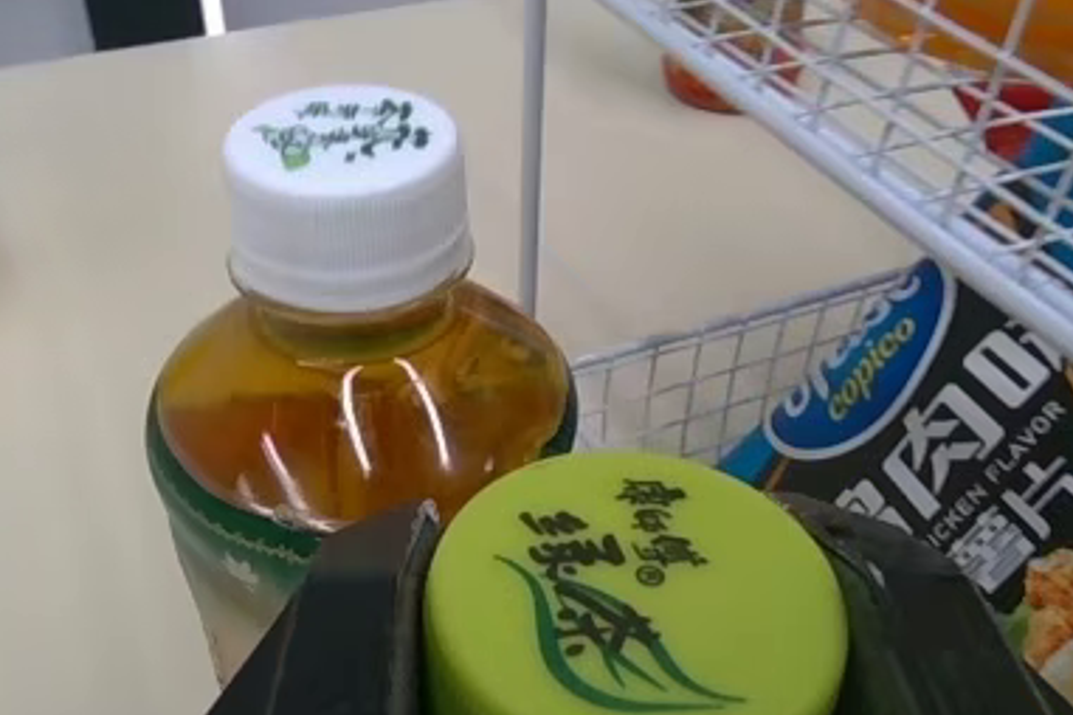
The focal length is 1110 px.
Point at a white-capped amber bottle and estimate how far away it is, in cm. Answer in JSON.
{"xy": [347, 381], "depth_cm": 14.1}
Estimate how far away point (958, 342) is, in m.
0.208
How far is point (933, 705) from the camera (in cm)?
6.6
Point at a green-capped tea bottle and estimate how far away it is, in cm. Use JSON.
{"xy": [632, 654], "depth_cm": 7.5}
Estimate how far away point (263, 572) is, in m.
0.143
